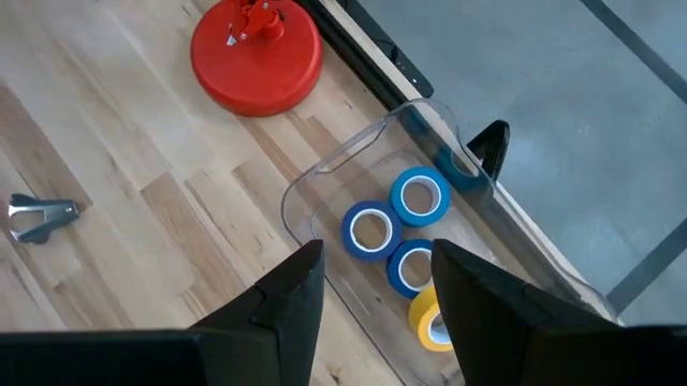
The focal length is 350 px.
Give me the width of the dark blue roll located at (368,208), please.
About 0.061 m.
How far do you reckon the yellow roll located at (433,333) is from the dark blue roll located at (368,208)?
Looks like 0.133 m.
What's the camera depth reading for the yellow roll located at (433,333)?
Looks like 0.322 m.
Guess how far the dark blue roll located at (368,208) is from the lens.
Estimated at 0.353 m.
